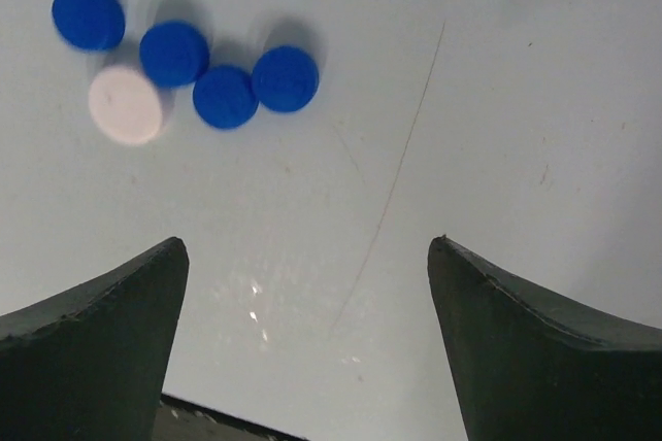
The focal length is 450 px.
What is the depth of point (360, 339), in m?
0.27
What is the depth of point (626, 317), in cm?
23.9
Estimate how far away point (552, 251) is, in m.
0.23
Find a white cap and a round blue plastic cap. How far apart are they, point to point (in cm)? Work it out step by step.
White cap: at (126, 110), depth ~ 21.7 cm
Round blue plastic cap: at (223, 98), depth ~ 20.8 cm
Difference across the image ~ 5.0 cm
Depth difference = 21.7 - 20.8 = 0.9 cm
Distance = sqrt(difference across the image**2 + depth difference**2) = sqrt(5.0**2 + 0.9**2) = 5.1 cm
